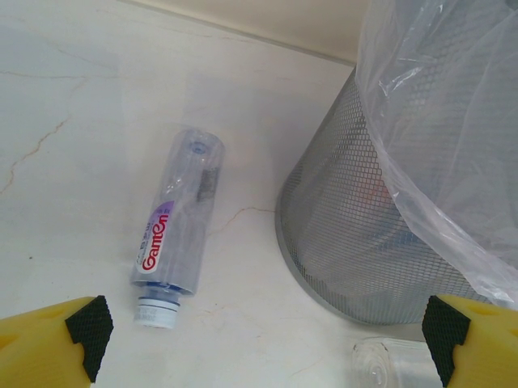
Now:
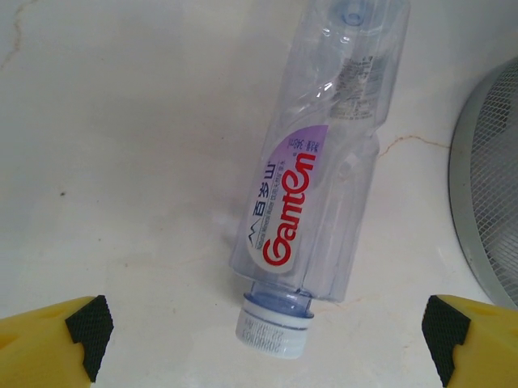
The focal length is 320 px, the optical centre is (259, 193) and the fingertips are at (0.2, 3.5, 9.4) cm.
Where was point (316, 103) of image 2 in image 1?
[173, 189]
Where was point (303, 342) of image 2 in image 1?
[173, 318]
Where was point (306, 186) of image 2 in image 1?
[163, 229]
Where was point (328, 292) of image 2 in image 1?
[180, 283]
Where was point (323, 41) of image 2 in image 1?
[181, 160]
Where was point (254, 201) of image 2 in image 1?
[140, 243]
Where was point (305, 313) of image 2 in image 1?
[174, 302]
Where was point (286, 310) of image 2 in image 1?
[159, 298]
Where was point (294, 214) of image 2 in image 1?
[157, 243]
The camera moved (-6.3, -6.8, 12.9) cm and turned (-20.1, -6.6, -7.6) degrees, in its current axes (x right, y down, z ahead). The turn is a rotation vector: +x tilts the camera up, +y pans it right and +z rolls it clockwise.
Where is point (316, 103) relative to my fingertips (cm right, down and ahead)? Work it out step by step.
In image 1: (173, 189)
Lens distortion: small
With the camera's turn undone = (173, 189) rotated by (20.1, 6.6, 7.6) degrees = (216, 63)
Shift in x = 216 − 316 = -100 px
Pixels from centre = 216 − 259 = -43 px
Depth = (focal length × move right − pixels from centre × move ahead) ÷ shift = (320 × (-6.3) − (-43) × 12.9) ÷ (-100) = (-2016 − (-554.7)) ÷ (-100) = -1461.3 ÷ (-100) = 14.6 cm
Right of the camera = (x − centre x) × depth ÷ focal length = (316 − 259) × 14.6 ÷ 320 = 2.6 cm
Down from the camera = (y − centre y) × depth ÷ focal length = (103 − 193) × 14.6 ÷ 320 = -4.1 cm
From the fingertips = (right, down, depth) − fingertips = (2.6, -4.1, 14.6) − (0.2, 3.5, 9.4) = (2.4, -7.6, 5.2) cm
Between the fingers? no
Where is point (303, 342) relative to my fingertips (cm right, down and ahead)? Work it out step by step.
In image 1: (173, 318)
Lens distortion: small
With the camera's turn undone = (173, 318) rotated by (20.1, 6.6, 7.6) degrees = (209, 190)
Shift in y = 190 − 342 = -152 px
Pixels from centre = 190 − 193 = -3 px
Depth = (focal length × move down − pixels from centre × move ahead) ÷ shift = (320 × (-6.8) − (-3) × 12.9) ÷ (-152) = (-2176 − (-38.7)) ÷ (-152) = -2137.3 ÷ (-152) = 14.1 cm
Right of the camera = (x − centre x) × depth ÷ focal length = (303 − 259) × 14.1 ÷ 320 = 1.9 cm
Down from the camera = (y − centre y) × depth ÷ focal length = (342 − 193) × 14.1 ÷ 320 = 6.6 cm
From the fingertips = (right, down, depth) − fingertips = (1.9, 6.6, 14.1) − (0.2, 3.5, 9.4) = (1.7, 3.1, 4.7) cm
Between the fingers? no
